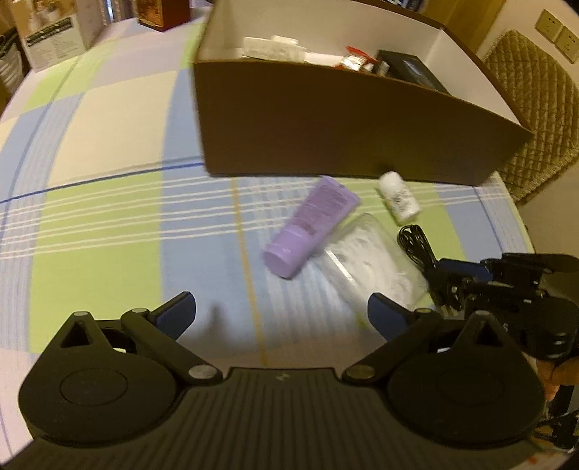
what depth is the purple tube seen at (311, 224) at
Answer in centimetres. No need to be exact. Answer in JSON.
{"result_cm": 21}
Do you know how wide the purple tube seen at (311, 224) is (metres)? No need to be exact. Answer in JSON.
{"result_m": 0.03}
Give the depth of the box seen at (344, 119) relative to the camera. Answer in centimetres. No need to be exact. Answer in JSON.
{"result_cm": 19}
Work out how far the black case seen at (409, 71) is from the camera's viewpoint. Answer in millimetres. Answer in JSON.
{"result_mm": 298}
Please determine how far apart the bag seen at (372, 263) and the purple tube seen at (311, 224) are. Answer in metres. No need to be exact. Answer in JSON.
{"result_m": 0.06}
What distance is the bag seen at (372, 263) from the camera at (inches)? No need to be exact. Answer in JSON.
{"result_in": 8}
